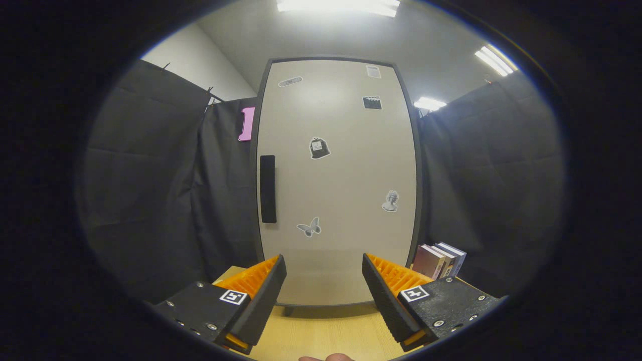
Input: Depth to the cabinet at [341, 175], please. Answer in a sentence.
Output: The distance from the camera to the cabinet at [341, 175] comes out to 12.8 in.
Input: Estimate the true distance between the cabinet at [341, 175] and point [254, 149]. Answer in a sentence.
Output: The direct distance between the cabinet at [341, 175] and point [254, 149] works out to 7.5 in.
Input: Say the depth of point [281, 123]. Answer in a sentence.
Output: Seen from the camera, point [281, 123] lies at a depth of 12.4 in.
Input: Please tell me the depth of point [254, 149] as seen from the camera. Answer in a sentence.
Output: Looking through the camera, point [254, 149] is about 12.3 in away.
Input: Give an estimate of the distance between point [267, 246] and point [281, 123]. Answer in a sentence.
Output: The segment joining point [267, 246] and point [281, 123] has a length of 12.1 in.
